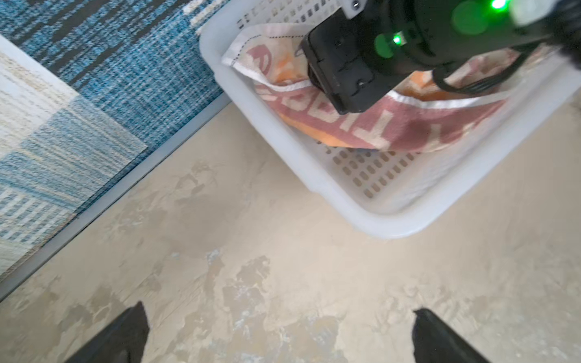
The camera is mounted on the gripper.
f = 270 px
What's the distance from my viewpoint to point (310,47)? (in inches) 7.6 in
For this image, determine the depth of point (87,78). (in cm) 28.3 cm
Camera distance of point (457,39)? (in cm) 13.2 cm
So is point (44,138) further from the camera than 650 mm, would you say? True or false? False
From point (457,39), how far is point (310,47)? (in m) 0.093 m
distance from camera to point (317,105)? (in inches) 9.8 in
